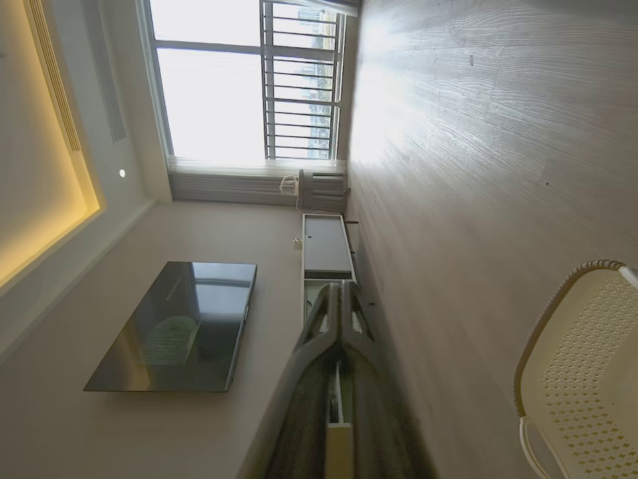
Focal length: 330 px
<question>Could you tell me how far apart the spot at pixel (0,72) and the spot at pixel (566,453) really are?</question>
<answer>380.7 cm</answer>
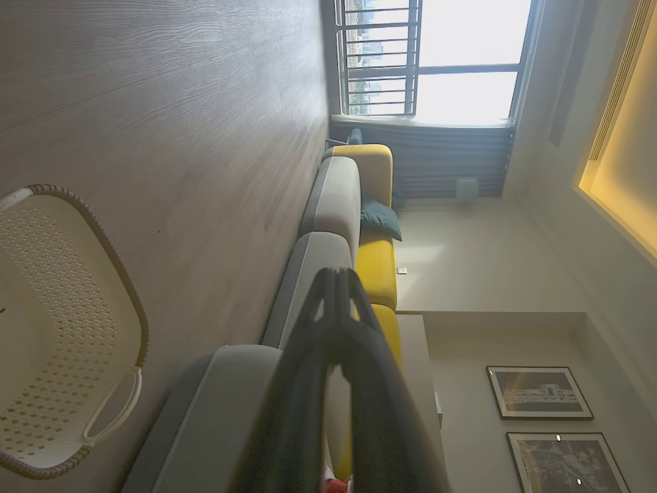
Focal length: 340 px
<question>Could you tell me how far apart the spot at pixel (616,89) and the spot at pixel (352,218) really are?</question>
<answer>280.6 cm</answer>
